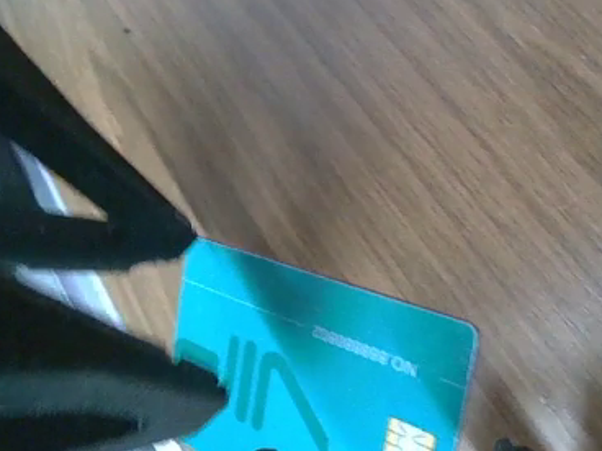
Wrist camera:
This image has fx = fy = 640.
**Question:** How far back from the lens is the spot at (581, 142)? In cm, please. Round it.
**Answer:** 10 centimeters.

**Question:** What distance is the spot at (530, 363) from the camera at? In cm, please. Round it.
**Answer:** 11 centimeters.

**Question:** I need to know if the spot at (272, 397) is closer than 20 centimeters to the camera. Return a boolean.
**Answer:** True

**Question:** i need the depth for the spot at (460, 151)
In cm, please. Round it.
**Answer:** 12 centimeters.

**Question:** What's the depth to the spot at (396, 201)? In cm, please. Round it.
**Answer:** 13 centimeters.

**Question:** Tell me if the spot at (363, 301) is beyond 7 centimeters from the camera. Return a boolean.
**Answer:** True

